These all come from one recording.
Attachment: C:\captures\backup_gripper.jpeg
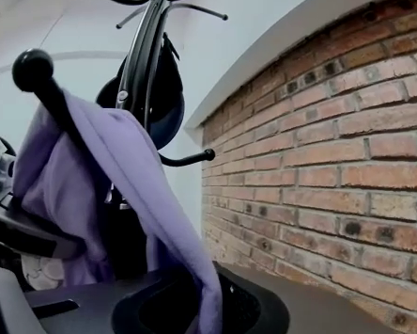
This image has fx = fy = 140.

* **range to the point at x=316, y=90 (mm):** 327
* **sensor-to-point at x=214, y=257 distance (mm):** 727
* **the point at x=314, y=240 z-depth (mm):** 284
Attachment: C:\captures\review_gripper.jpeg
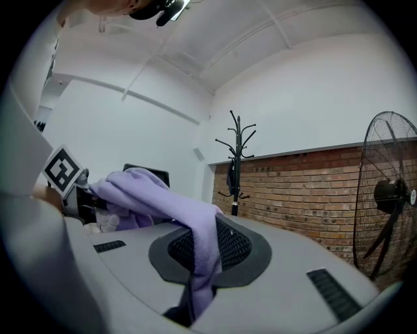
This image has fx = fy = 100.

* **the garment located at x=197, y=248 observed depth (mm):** 78
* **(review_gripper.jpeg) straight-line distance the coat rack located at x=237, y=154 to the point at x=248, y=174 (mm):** 466
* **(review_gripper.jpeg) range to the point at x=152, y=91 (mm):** 1085
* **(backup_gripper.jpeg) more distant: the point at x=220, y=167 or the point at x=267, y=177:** point at x=220, y=167
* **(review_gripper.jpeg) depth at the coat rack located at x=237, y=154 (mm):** 763
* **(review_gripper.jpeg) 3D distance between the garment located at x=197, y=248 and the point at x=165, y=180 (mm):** 635
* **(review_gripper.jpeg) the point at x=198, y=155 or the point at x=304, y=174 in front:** point at x=304, y=174
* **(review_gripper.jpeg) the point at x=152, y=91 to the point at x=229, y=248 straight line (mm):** 1771
